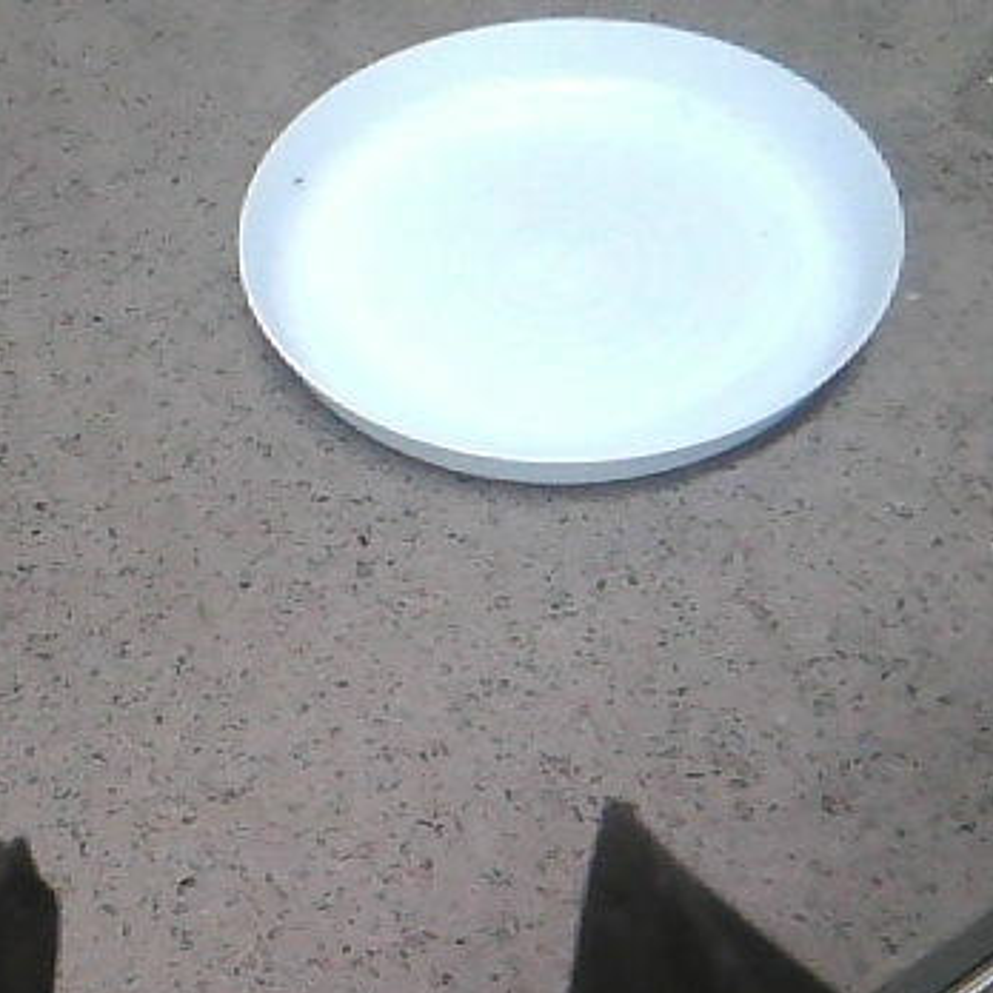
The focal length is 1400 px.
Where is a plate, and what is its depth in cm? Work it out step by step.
Position in the image: (554, 249)
Edges: (241, 252), (900, 252)
Span in the image = 900 − 241 = 659 px
True span ≈ 18.1 cm
Depth = focal length × true span ÷ span in the image = 1400 × 18.1 ÷ 659 = 38.5 cm
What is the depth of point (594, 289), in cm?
40.1
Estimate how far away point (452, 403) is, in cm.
38.0
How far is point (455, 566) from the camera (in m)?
0.35
